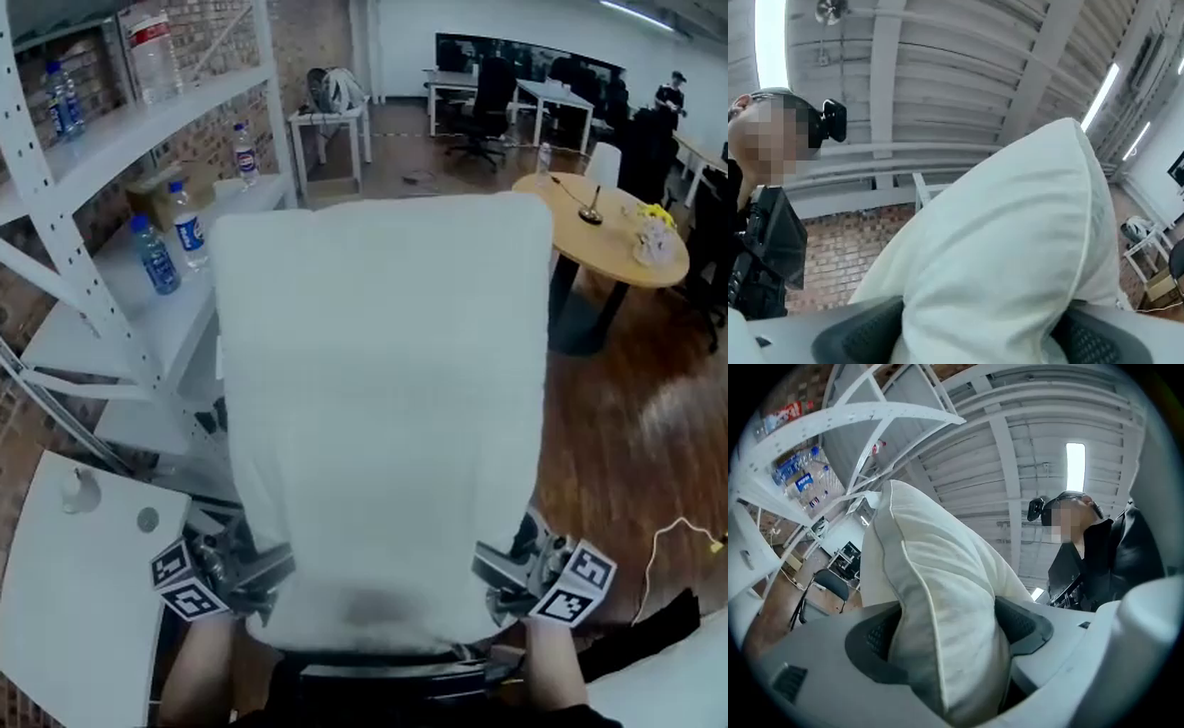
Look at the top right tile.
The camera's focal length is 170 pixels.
For this photo, is pixel (874,92) or pixel (1113,121) closer to the camera?
Pixel (874,92).
I want to know how far pixel (971,85) is from pixel (831,260). A rough figure will do.
2.2 m.
How far apart are pixel (883,186) and pixel (874,92) in real space, point to point? A rough figure will do.
1.0 m.
Estimate, in the real 3D scene, the distance from pixel (871,93) to pixel (932,114). A rough figure will do.
0.8 m.
